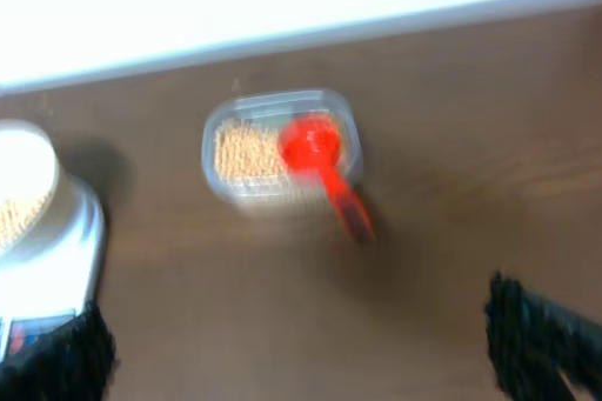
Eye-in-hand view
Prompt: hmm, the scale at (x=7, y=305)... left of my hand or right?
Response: left

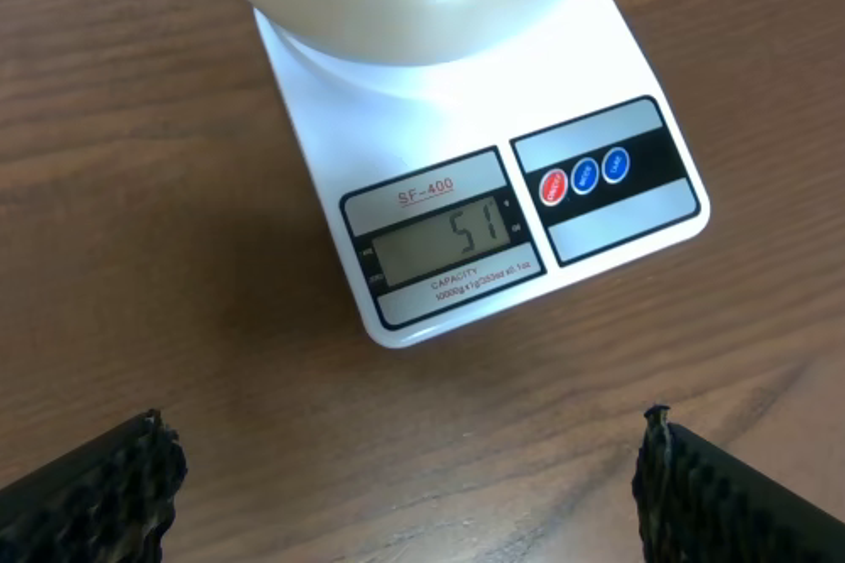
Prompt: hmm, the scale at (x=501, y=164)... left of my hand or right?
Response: right

